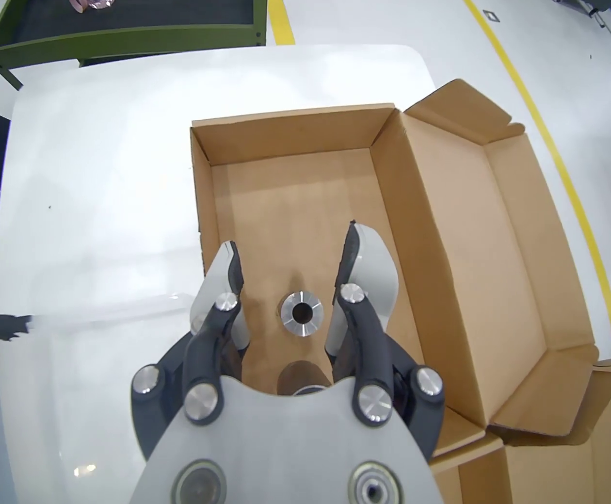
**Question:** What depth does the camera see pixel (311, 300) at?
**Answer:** 23.3 cm

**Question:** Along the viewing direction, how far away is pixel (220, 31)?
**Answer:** 47.3 cm

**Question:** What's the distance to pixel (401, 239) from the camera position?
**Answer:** 26.4 cm

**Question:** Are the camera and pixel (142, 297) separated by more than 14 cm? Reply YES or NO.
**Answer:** YES

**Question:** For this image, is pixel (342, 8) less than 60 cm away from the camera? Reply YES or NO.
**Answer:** NO

